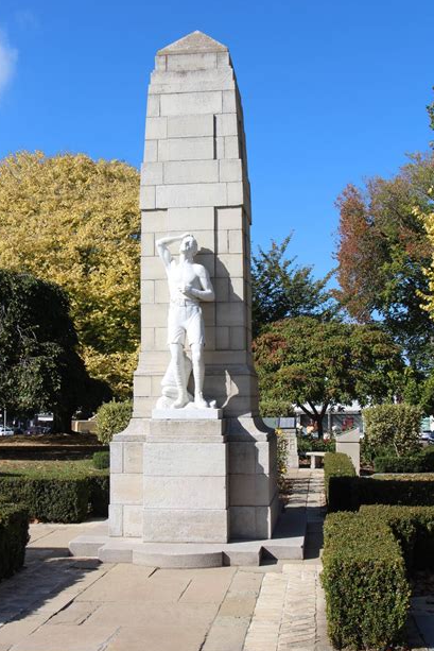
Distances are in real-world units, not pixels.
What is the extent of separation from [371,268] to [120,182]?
14.5m

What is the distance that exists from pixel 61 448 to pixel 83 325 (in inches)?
212

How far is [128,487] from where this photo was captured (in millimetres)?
10161

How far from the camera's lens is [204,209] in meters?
10.9

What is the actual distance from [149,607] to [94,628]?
0.82 m

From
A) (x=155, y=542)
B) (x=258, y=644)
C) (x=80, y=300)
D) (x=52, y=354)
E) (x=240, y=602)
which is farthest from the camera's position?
(x=80, y=300)

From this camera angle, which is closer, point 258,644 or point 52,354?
point 258,644

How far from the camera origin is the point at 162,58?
1132 cm

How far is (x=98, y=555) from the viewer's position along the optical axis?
375 inches

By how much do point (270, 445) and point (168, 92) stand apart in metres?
5.54

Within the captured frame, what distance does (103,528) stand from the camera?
1128cm

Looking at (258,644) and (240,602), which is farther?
(240,602)

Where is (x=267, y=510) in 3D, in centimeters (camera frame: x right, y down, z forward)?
(71, 256, 1002)

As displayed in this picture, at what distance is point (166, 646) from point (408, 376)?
98.9 ft

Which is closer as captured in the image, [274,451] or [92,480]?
[274,451]

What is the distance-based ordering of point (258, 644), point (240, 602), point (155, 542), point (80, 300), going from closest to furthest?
1. point (258, 644)
2. point (240, 602)
3. point (155, 542)
4. point (80, 300)

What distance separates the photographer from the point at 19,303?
86.6ft

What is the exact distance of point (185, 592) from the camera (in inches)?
312

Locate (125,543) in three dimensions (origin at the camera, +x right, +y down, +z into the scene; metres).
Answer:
(-1.23, 2.94, 9.77)

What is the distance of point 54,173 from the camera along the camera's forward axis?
117ft

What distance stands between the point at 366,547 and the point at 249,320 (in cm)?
539

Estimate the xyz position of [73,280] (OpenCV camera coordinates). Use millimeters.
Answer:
(-5973, -1856, 30354)

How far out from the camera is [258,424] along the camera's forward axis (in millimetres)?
10666
